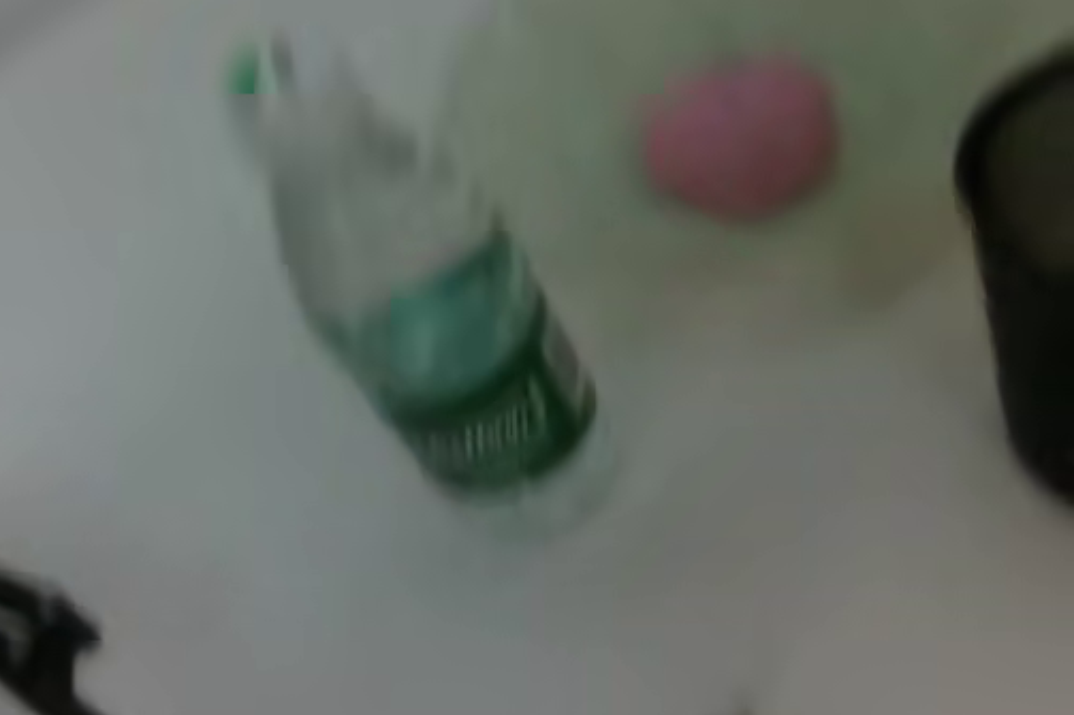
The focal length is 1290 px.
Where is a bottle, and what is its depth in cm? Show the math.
Location: (413, 280)
Edge pixels: (332, 346), (497, 218)
Span in pixels = sqrt((497 - 332)^2 + (346 - 218)^2) = 209 px
True span: about 5.4 cm
Depth = focal length * true span / span in pixels = 1290 * 5.4 / 209 = 33.3 cm
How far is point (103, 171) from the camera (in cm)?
68.0
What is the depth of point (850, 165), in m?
0.45
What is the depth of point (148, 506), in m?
0.48
